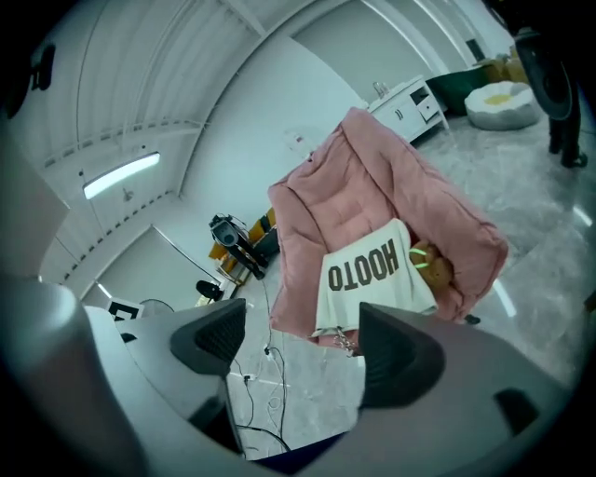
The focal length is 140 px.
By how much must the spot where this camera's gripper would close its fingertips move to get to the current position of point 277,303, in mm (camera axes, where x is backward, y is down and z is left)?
(-312, 160, 59)

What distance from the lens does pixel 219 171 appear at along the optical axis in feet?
8.003

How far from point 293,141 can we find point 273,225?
1.475 m

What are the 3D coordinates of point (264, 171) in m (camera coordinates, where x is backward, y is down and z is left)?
(-2.327, -1.139, 0.614)

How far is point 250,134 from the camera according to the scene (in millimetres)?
1964

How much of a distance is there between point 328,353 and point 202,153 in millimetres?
3523

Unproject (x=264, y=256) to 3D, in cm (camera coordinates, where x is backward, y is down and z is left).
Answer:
(-272.2, 40.8, 66.8)

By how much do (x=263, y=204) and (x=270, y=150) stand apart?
1.046 meters

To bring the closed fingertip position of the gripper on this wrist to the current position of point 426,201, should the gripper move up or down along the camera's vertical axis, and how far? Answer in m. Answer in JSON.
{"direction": "up", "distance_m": 0.131}

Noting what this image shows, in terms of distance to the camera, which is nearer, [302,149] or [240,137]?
[302,149]

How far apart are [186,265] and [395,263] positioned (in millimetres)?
3719

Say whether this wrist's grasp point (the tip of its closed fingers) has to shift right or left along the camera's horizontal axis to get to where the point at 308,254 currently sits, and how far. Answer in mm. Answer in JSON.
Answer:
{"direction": "right", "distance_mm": 49}

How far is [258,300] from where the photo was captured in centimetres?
194.1

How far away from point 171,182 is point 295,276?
3867mm

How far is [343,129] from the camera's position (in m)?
0.522

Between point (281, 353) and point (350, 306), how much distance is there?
3.275 ft

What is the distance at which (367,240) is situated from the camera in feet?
1.375

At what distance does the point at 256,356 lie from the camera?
1104 millimetres

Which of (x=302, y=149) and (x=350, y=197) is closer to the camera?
(x=350, y=197)

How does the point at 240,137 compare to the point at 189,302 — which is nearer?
the point at 240,137

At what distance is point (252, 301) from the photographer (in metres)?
2.055

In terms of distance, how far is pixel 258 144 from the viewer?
205.6cm

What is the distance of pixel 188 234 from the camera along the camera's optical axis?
2835 mm

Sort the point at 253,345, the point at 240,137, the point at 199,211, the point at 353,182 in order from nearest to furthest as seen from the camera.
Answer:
the point at 353,182
the point at 253,345
the point at 240,137
the point at 199,211

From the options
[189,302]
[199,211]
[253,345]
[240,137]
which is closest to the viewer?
[253,345]

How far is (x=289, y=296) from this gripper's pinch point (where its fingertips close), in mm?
354

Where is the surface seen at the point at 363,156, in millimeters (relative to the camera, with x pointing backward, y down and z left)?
(-490, -317, -260)
